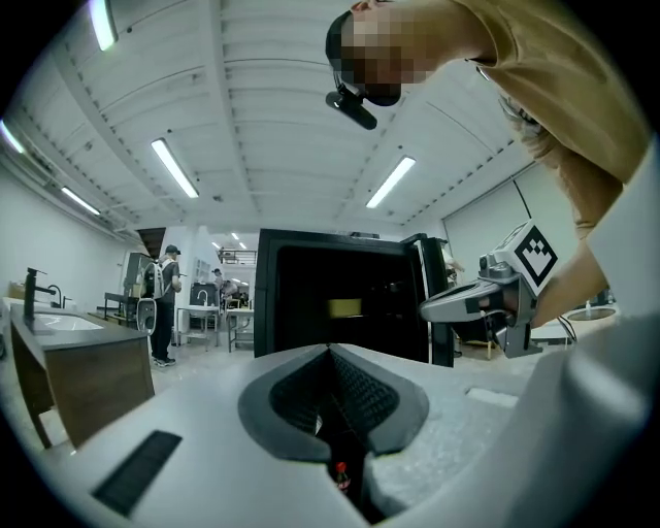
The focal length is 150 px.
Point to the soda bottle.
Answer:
[341,475]

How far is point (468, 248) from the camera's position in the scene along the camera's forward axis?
2693mm

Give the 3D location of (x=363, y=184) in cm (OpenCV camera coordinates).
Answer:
(61.7, -149.9, 269.2)

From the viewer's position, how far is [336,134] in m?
1.744

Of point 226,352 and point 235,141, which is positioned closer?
point 235,141

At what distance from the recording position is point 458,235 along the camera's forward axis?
2916 millimetres

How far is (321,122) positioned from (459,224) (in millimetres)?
3378

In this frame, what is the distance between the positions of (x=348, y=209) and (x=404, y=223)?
1.953 m

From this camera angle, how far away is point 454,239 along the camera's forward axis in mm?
3033

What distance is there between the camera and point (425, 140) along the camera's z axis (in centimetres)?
172.3

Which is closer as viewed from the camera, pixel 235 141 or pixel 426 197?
pixel 235 141

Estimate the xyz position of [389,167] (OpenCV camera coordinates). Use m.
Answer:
(0.994, -1.638, 2.303)

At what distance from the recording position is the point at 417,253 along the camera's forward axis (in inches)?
15.11

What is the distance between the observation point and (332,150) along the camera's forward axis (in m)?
2.003

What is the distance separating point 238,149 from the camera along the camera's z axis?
5.639 ft

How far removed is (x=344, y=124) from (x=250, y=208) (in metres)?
2.541

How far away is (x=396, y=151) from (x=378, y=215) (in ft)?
6.409

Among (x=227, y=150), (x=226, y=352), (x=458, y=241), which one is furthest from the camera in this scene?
(x=458, y=241)
